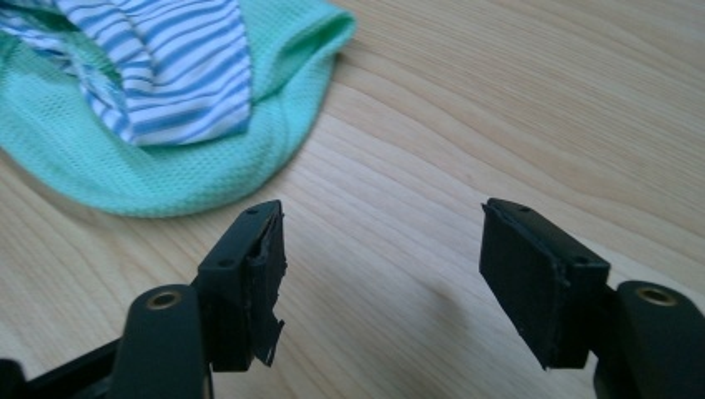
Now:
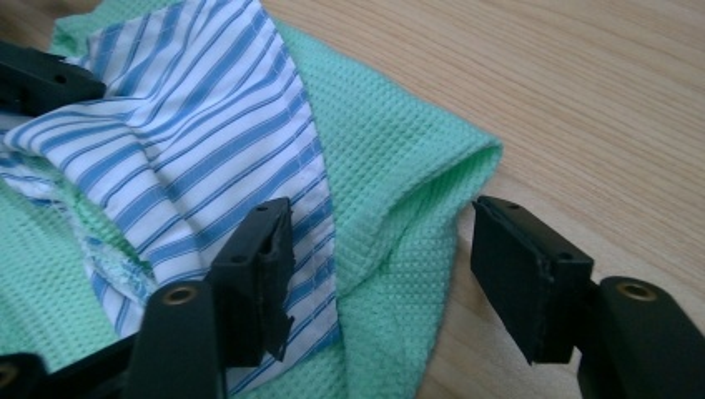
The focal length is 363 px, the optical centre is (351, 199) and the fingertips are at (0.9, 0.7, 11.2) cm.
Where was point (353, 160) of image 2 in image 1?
[262, 28]
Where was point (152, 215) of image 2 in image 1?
[125, 45]
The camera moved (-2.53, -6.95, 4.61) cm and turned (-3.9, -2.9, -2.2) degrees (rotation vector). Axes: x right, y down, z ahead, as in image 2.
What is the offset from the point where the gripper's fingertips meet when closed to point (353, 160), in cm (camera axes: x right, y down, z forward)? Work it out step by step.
Same point in image 1: (262, 28)
Lens distortion: small
Corrected for the turn = (262, 28) rotated by (3.9, 2.9, 2.2) degrees = (286, -4)
Parallax in y = -4 - 160 = -164 px
Pixels from centre = -4 - 199 = -203 px
Depth = (focal length * move down - pixels from centre * move ahead) / parallax = (363 * (-6.95) - (-203) * 4.61) / (-164) = (-2522.85 - (-935.83)) / (-164) = -1587.02 / (-164) = 9.7 cm
Right of the camera = (x - centre x) * depth / focal length = (353 - 351) * 9.7 / 363 = 0.1 cm
Down from the camera = (y - centre y) * depth / focal length = (160 - 199) * 9.7 / 363 = -1.0 cm
Offset = (right, down, depth) - fingertips = (0.1, -1.0, 9.7) - (0.9, 0.7, 11.2) = (-0.8, -1.7, -1.5) cm
Between the fingers? no
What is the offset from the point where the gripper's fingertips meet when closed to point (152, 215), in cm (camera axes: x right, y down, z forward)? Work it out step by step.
Same point in image 1: (125, 45)
Lens distortion: small
Corrected for the turn = (125, 45) rotated by (3.9, 2.9, 2.2) degrees = (149, 12)
Parallax in y = 12 - 215 = -203 px
Pixels from centre = 12 - 199 = -187 px
Depth = (focal length * move down - pixels from centre * move ahead) / parallax = (363 * (-6.95) - (-187) * 4.61) / (-203) = (-2522.85 - (-862.07)) / (-203) = -1660.78 / (-203) = 8.2 cm
Right of the camera = (x - centre x) * depth / focal length = (152 - 351) * 8.2 / 363 = -4.5 cm
Down from the camera = (y - centre y) * depth / focal length = (215 - 199) * 8.2 / 363 = 0.4 cm
Offset = (right, down, depth) - fingertips = (-4.5, 0.4, 8.2) - (0.9, 0.7, 11.2) = (-5.4, -0.3, -3.0) cm
Between the fingers? no
